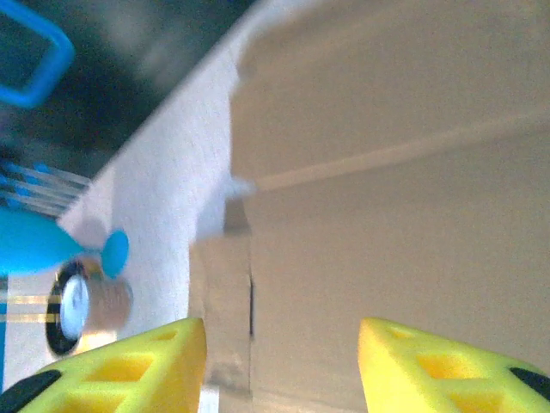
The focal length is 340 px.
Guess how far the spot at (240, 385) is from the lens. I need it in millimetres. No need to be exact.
Its depth is about 339 mm.
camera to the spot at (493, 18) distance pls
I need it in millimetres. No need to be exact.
Close to 271 mm.
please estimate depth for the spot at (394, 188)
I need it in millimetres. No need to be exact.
290 mm, roughly.
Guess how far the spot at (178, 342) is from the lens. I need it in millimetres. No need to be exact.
Close to 75 mm.
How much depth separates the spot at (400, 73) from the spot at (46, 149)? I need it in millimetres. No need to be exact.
Depth difference is 222 mm.
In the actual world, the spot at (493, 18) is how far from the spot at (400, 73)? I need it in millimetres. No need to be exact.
Straight line: 79 mm.
